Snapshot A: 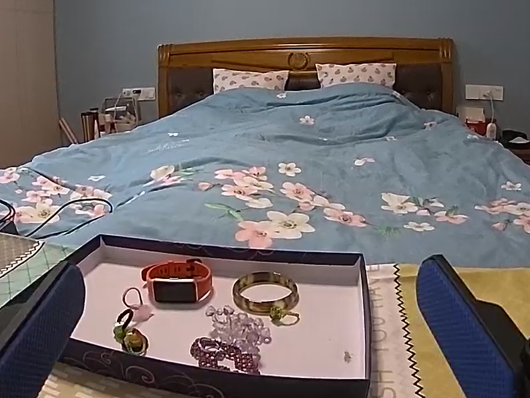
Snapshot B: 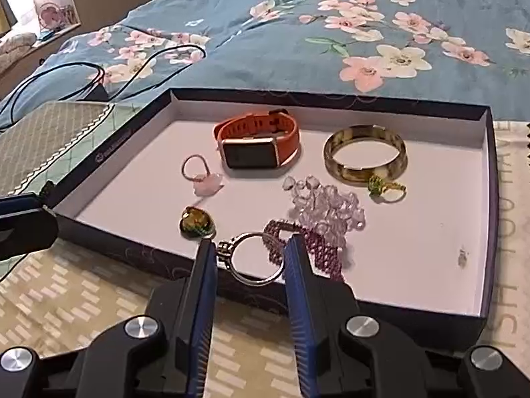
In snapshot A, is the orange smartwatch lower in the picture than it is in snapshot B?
yes

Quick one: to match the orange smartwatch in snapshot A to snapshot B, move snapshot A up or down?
up

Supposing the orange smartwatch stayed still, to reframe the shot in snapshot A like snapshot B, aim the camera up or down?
down

